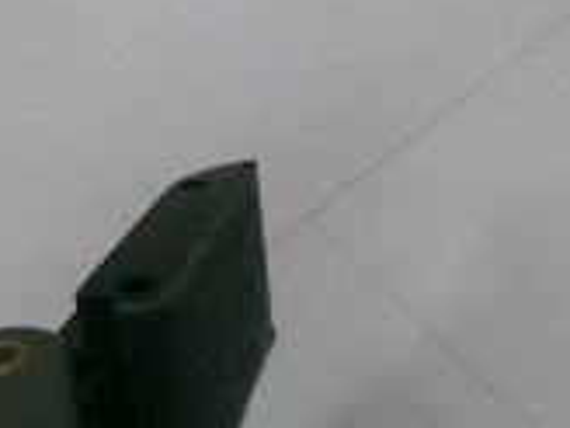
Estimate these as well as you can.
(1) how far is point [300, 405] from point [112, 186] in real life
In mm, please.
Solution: Close to 66 mm.
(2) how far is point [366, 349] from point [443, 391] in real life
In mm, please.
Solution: Close to 17 mm.
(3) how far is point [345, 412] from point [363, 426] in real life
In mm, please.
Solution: Close to 4 mm.
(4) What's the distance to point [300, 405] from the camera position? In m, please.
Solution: I'd say 0.139 m.
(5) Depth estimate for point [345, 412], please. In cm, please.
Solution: The depth is 13.7 cm.
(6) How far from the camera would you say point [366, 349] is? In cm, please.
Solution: 14.4 cm.
